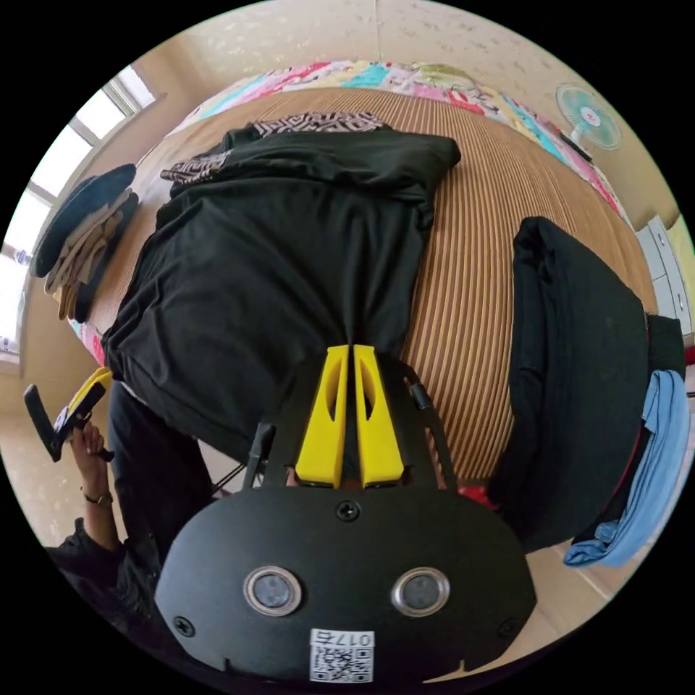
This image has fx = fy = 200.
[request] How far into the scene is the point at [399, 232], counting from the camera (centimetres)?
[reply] 20.4 cm
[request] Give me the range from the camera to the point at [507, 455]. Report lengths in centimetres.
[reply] 18.4 cm
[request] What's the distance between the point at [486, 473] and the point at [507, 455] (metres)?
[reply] 0.033 m
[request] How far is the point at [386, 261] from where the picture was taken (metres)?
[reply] 0.201 m
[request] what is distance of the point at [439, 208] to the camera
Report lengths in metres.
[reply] 0.229 m
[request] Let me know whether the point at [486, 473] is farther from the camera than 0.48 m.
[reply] no
